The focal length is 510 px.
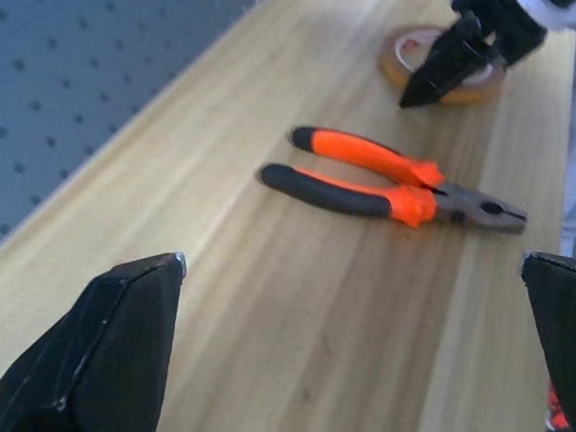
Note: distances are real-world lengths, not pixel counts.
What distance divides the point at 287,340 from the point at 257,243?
65mm

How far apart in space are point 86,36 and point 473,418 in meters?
0.291

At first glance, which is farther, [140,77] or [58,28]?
[140,77]

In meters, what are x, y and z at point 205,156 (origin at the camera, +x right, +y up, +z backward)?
(-0.055, 0.040, -0.344)

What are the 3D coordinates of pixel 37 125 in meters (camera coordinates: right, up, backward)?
(-0.138, 0.050, -0.287)

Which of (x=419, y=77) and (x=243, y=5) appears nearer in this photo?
(x=419, y=77)

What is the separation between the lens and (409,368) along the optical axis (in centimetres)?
24.8

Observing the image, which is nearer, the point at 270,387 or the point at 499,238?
the point at 270,387

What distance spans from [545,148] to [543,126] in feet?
0.090

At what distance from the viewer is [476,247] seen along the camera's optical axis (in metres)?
0.299

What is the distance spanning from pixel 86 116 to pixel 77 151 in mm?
22

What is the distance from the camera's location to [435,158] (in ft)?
1.159

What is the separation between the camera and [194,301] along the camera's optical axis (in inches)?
10.66

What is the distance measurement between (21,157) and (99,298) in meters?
0.243

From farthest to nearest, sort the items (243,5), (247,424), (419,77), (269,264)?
(243,5) > (419,77) > (269,264) > (247,424)

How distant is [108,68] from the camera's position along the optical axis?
325mm

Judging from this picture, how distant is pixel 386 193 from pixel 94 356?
254 mm

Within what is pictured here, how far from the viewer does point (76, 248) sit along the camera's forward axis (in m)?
0.288

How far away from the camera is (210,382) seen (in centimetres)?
24.2

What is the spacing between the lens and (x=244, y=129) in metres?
0.364

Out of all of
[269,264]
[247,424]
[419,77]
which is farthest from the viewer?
[419,77]

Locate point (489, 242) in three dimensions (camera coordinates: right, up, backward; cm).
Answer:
(12.3, -1.6, -30.2)

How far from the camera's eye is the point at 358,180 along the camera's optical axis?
1.092 feet
